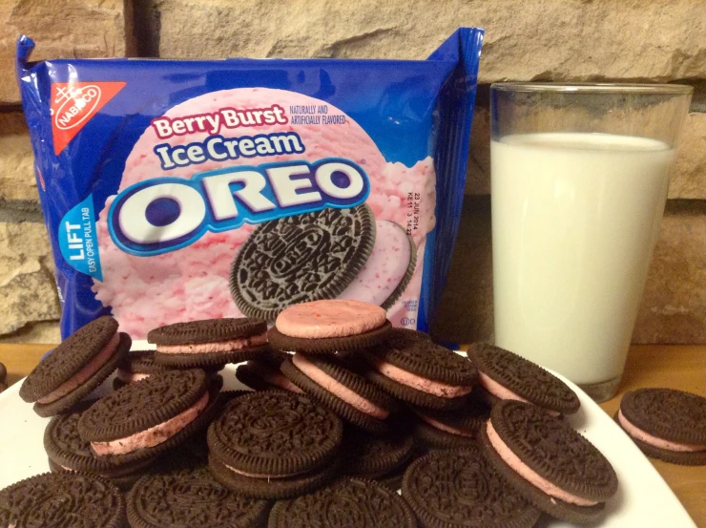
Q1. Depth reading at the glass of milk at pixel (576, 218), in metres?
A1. 0.372 m

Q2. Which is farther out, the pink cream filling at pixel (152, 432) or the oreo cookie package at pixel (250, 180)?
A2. The oreo cookie package

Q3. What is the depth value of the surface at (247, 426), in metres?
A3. 0.323 m

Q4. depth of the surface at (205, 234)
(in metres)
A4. 0.404 m

